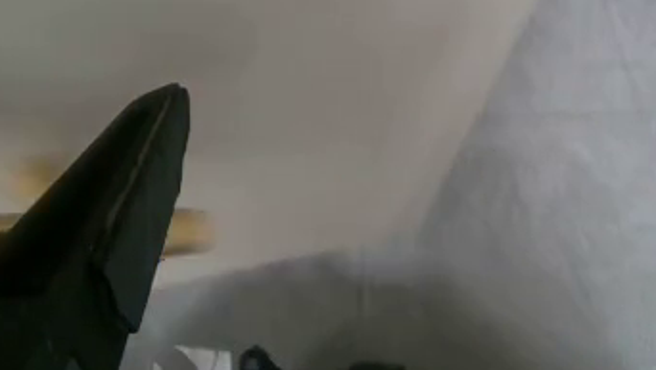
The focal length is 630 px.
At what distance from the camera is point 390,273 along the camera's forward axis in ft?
2.42

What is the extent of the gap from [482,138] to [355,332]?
26.9 centimetres

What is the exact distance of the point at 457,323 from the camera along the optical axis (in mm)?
706

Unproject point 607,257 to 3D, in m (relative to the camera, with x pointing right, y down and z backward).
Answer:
(0.296, 0.078, -0.649)

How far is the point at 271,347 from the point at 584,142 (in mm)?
439

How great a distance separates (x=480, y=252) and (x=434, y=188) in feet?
0.29

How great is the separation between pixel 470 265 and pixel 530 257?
0.217 ft

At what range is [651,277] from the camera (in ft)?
2.07

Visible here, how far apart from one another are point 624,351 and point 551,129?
24.4cm

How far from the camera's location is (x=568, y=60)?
67.5 cm

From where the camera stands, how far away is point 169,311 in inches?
33.01

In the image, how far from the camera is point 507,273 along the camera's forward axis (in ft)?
2.25

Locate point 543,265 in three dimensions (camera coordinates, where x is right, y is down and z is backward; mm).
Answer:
(235, 88, -674)

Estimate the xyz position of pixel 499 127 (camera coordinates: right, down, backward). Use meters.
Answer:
(0.197, -0.065, -0.702)

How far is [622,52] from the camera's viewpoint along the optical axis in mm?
652

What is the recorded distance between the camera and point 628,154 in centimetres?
64.8

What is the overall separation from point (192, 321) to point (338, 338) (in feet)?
0.64

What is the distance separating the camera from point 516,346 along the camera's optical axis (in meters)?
0.68
